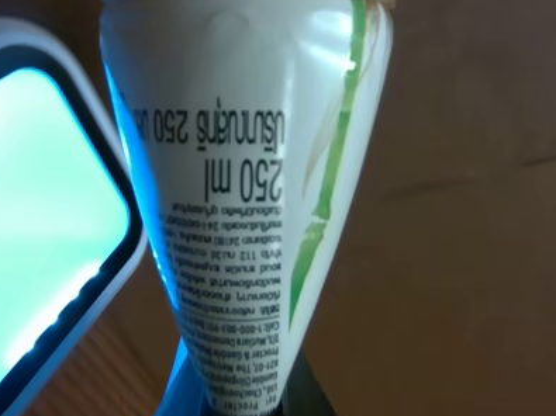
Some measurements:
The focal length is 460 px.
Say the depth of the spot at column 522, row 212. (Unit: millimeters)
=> It's roughly 232 mm from the lens.
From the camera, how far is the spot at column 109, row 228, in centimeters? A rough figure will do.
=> The depth is 15 cm.
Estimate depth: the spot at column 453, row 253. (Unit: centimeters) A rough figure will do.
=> Its depth is about 25 cm.
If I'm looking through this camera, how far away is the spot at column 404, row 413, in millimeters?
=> That's 326 mm.
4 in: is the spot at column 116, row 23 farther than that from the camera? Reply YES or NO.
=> NO
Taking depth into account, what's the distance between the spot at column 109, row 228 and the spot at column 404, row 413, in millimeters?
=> 266 mm
